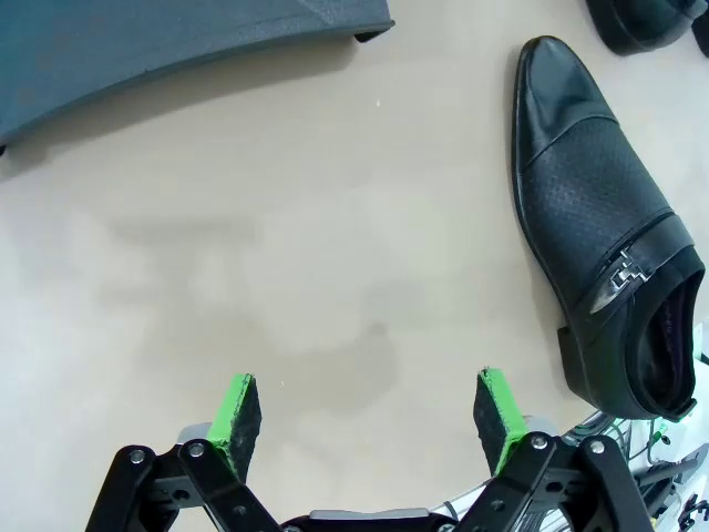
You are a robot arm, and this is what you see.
### Is it the case that the spot at <20, 335> lies farther from the camera than the spot at <573, 90>?
no

### Please report the distance between the lens and the spot at <522, 62>. Answer in a sentence.
Its depth is about 22.2 centimetres.

### In this image, is the spot at <237, 184> over 10 centimetres away from the camera?
yes

### So how far away from us is the spot at <606, 381> in this picture? Answer in a sentence.
It's about 21.6 centimetres away.

### What is the distance between the camera and the spot at <629, 282>? Tell me briefly.
Roughly 18.7 centimetres.

### Checking: how far is the spot at <629, 282> from the spot at <643, 67>? Answer in a sentence.
The distance is about 24.8 centimetres.

### From the camera's point of view, is the spot at <643, 67> more than 65 centimetres away?
no

